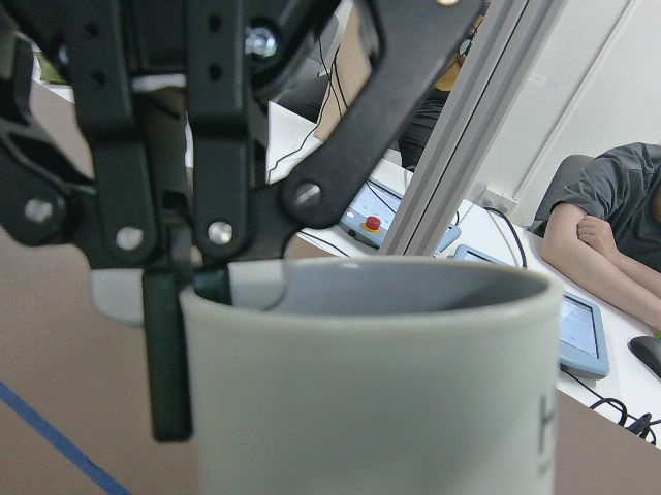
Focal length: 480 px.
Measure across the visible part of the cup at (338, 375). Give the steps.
Physical size ≈ 8.7 cm
Endpoints: (190, 375), (556, 375)
Size in pixels = 556 - 190 = 366 px
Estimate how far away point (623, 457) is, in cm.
53.5
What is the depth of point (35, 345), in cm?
42.5
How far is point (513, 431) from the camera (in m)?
0.106
